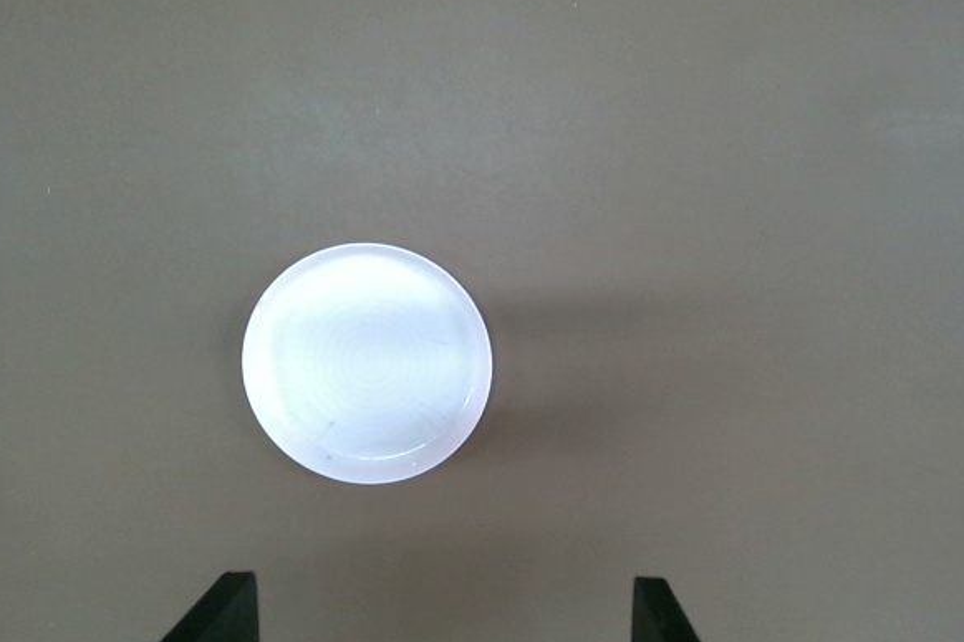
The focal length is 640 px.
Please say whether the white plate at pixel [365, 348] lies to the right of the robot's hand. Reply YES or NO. NO
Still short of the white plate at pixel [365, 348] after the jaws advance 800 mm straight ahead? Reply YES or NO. NO
